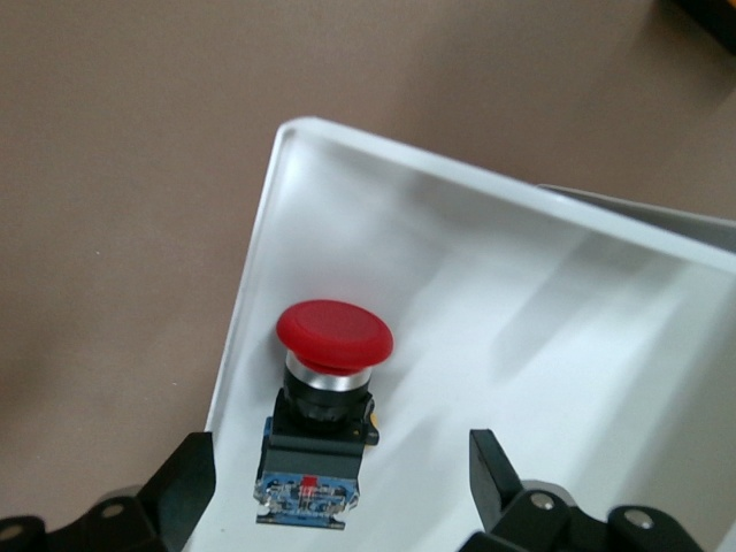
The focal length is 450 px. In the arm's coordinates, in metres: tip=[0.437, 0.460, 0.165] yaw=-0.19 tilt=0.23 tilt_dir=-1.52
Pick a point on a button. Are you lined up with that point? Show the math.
Button: at (322, 403)
Spot straight below the gripper: (340, 395)
Error right in the image ≈ -0.008 m
Error up in the image ≈ -0.004 m
Image right, in the arm's axes = (cos(yaw), sin(yaw)) = (cos(-0.19), sin(-0.19)) = (0.982, -0.189)
Image up, in the arm's axes = (-sin(yaw), cos(yaw)) = (0.189, 0.982)
Move = error right * image right + error up * image up = -0.008 * (0.982, -0.189) + (-0.004) * (0.189, 0.982) = (-0.009, -0.002) m
Goal = tip + move = (0.437, 0.460) + (-0.009, -0.002) = (0.428, 0.458) m
Distance to move = sqrt((-0.009)^2 + (-0.002)^2) = 0.009 m
Lined up (within 0.02 m)? 0.009 < 0.02, so yes
